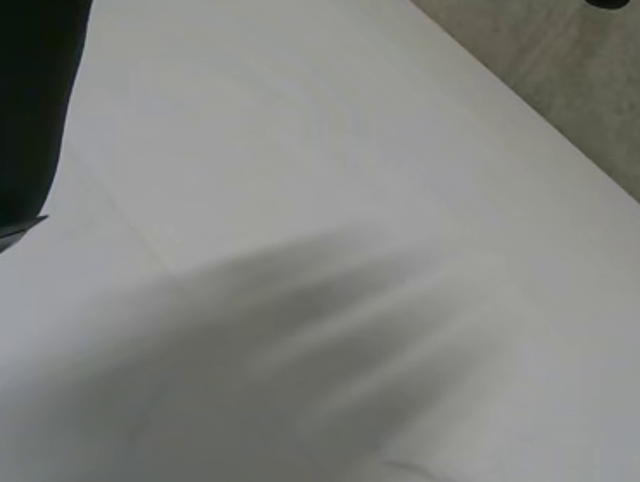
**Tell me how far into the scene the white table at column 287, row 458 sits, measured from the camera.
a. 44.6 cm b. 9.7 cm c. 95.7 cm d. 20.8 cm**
d

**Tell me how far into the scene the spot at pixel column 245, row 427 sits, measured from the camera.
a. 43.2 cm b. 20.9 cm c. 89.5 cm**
b

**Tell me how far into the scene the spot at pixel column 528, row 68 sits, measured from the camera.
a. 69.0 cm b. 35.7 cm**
a

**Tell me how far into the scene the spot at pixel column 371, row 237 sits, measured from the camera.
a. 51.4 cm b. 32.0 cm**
b

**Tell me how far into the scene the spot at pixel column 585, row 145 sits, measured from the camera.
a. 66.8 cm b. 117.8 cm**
a

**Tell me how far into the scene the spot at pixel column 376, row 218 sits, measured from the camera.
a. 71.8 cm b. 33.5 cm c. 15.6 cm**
b

